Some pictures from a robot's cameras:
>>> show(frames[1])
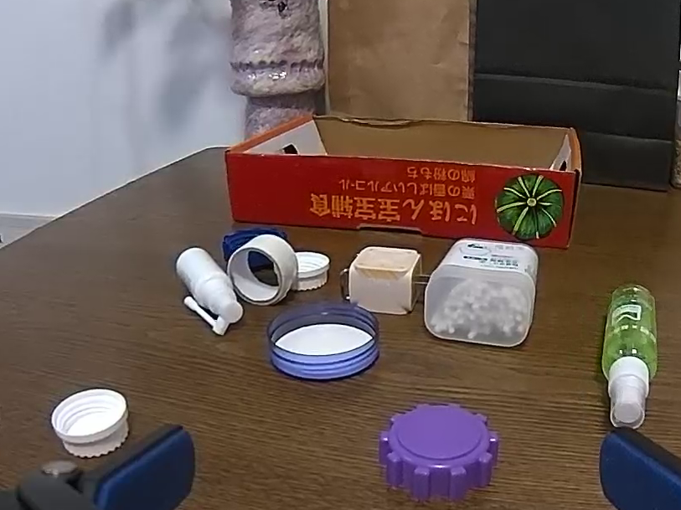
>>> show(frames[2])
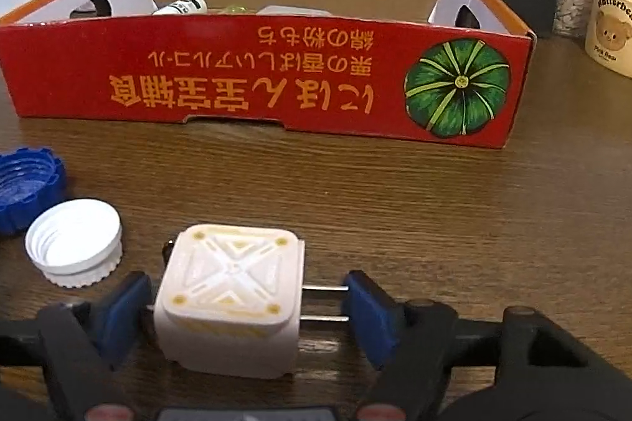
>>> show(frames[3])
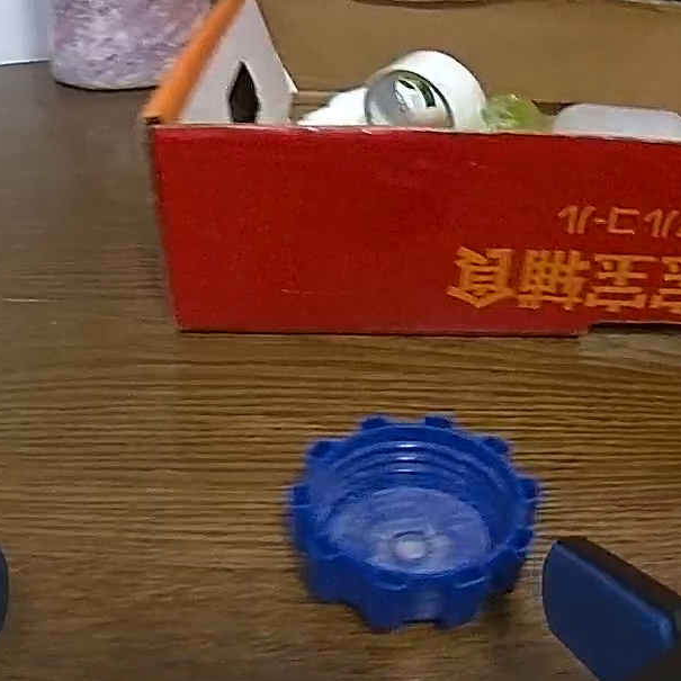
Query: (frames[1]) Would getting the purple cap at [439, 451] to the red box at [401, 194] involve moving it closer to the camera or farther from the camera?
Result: farther
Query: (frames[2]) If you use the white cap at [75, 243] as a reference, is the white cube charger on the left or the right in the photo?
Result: right
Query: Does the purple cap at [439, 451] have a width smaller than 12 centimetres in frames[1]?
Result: yes
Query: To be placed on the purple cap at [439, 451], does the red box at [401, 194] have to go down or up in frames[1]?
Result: down
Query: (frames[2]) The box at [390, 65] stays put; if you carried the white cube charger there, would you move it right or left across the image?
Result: right
